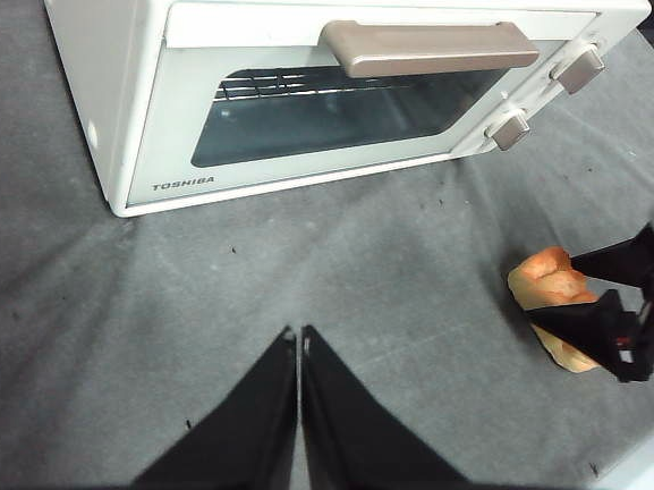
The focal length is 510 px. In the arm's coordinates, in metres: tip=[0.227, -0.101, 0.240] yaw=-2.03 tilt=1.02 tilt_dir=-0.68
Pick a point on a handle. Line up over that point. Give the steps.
Handle: pixel (371, 50)
Going straight down, the gripper lands at: (174, 486)
Error right in the image ≈ 0.042 m
Error up in the image ≈ 0.156 m
Image right, in the arm's axes = (cos(yaw), sin(yaw)) = (cos(-2.03), sin(-2.03)) = (-0.443, -0.896)
Image up, in the arm's axes = (-sin(yaw), cos(yaw)) = (0.896, -0.443)
Move = error right × image right + error up × image up = 0.042 × (-0.443, -0.896) + 0.156 × (0.896, -0.443) = (0.121, -0.107) m
New position = tip + move = (0.227, -0.101) + (0.121, -0.107) = (0.348, -0.208) m
Length of the move = √(0.121² + (-0.107)²) = 0.162 m
Lined up to begin with (within 0.02 m)? 0.162 ≥ 0.02, so no
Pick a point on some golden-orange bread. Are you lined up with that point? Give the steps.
Golden-orange bread: pixel (544, 280)
Going straight down, the gripper lands at: (174, 486)
Error right in the image ≈ 0.281 m
Error up in the image ≈ 0.162 m
Image right, in the arm's axes = (cos(yaw), sin(yaw)) = (cos(-2.03), sin(-2.03)) = (-0.443, -0.896)
Image up, in the arm's axes = (-sin(yaw), cos(yaw)) = (0.896, -0.443)
Move = error right × image right + error up × image up = 0.281 × (-0.443, -0.896) + 0.162 × (0.896, -0.443) = (0.021, -0.324) m
New position = tip + move = (0.227, -0.101) + (0.021, -0.324) = (0.248, -0.425) m
Length of the move = √(0.021² + (-0.324)²) = 0.325 m
Lined up (within 0.02 m)? 0.325 ≥ 0.02, so no
